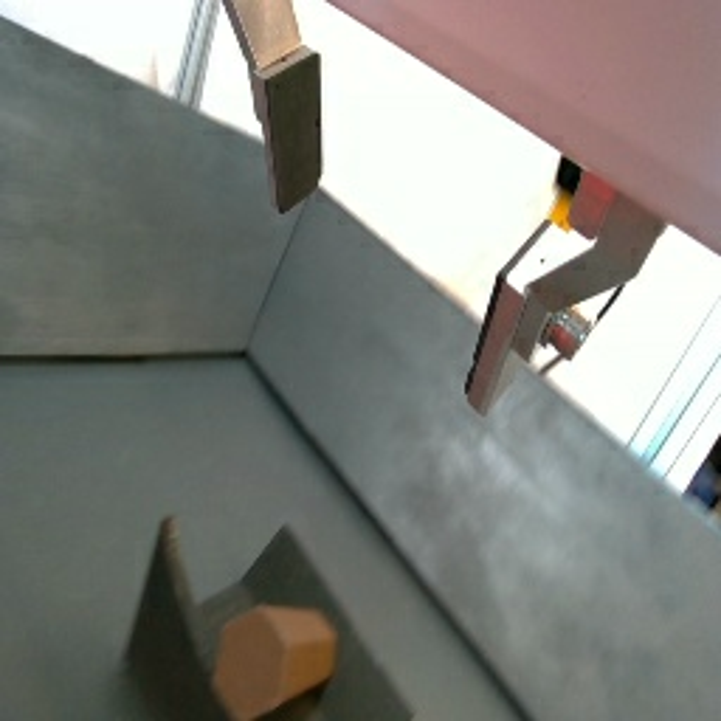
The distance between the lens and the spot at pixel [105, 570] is 26.0 centimeters.
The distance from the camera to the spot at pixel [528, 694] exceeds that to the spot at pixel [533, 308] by 22.7 centimeters.
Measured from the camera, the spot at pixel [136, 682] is 22.6 centimeters away.
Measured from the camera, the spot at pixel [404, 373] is 46.7 centimeters away.
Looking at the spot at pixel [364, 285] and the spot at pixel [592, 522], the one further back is the spot at pixel [364, 285].
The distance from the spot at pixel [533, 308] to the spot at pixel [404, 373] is 36.2 centimeters.
